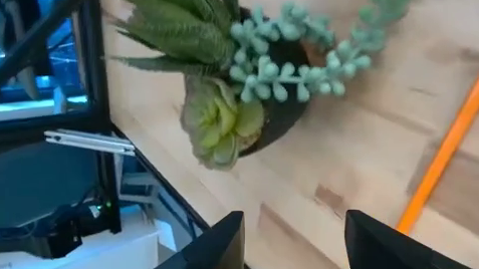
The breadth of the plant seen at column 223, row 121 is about 2 inches.
